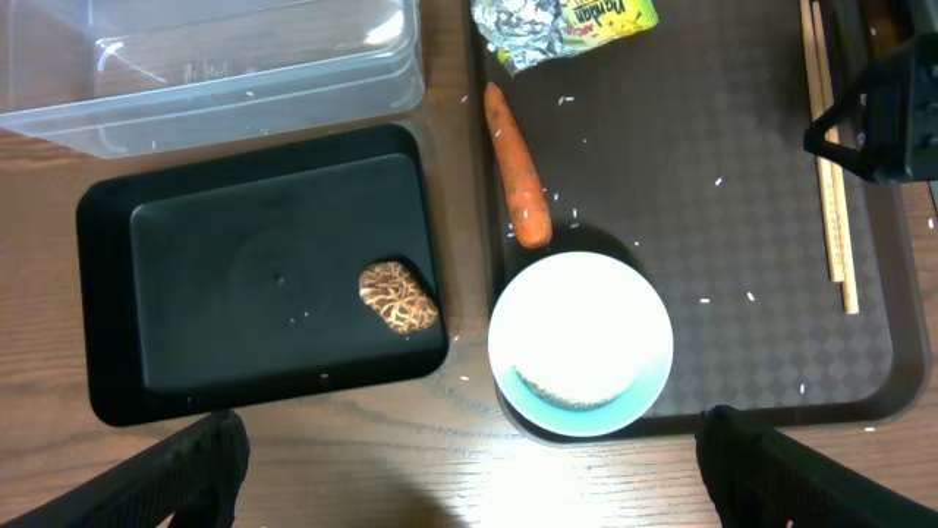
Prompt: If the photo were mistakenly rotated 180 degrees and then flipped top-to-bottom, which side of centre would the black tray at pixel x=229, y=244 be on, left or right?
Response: right

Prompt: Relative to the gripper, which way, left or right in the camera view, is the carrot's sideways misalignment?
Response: right

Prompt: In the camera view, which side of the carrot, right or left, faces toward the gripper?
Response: left

